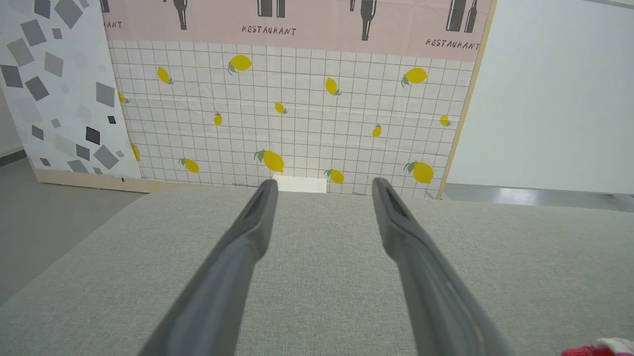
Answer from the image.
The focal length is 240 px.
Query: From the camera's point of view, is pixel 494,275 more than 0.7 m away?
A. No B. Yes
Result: A. No
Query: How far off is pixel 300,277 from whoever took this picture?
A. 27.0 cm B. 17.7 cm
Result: A. 27.0 cm
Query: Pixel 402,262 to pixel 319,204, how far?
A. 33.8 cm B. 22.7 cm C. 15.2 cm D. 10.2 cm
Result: A. 33.8 cm
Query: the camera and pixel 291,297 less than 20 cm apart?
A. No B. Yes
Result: A. No
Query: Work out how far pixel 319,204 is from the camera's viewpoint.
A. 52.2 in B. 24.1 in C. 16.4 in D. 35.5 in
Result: C. 16.4 in
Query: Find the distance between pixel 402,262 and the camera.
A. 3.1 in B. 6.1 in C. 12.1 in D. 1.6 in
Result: A. 3.1 in
